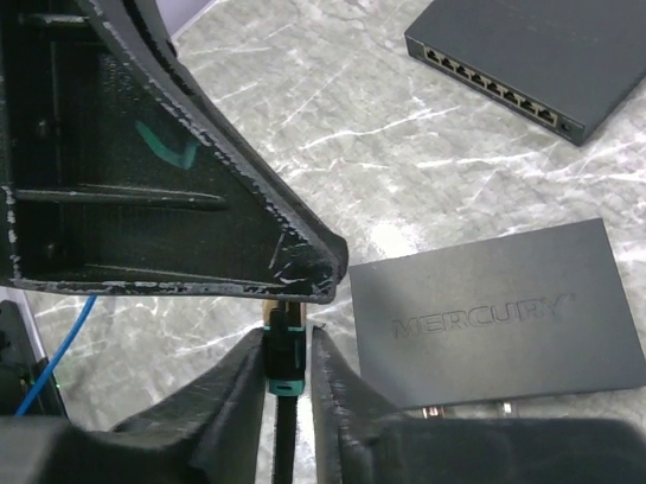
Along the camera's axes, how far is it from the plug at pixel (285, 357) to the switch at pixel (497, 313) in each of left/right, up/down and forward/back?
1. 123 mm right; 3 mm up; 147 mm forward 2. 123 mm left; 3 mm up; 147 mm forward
1. 123 mm right; 3 mm up; 147 mm forward
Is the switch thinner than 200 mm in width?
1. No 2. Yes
2. Yes
